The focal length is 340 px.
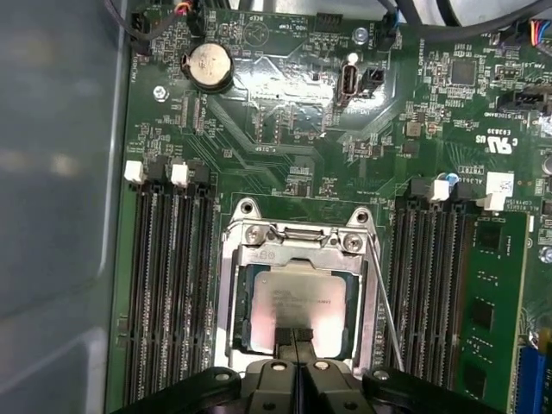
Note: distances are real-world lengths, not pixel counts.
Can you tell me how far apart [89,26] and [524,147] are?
0.202m

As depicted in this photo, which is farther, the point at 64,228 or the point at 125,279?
the point at 125,279

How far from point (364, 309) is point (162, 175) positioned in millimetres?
112

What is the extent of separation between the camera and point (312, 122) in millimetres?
166

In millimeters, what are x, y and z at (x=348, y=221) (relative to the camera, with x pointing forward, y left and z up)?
(165, -36, -5)

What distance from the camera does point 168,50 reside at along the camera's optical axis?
166mm

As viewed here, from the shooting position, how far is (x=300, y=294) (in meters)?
0.158

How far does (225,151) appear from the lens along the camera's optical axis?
0.544 feet

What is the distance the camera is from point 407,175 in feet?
0.543

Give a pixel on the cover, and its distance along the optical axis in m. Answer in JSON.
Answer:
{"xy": [297, 255], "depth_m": 0.159}

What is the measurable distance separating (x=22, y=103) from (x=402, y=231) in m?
0.156

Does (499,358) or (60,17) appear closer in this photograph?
(60,17)

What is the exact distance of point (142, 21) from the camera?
156 millimetres

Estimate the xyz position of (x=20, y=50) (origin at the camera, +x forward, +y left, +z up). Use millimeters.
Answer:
(100, 75, 47)

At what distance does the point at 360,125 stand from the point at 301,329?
3.96 inches

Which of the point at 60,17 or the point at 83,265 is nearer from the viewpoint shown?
the point at 60,17

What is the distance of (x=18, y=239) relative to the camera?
106 mm

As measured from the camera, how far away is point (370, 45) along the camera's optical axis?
0.165 metres

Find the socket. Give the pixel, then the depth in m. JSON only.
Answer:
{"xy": [225, 302], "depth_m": 0.164}
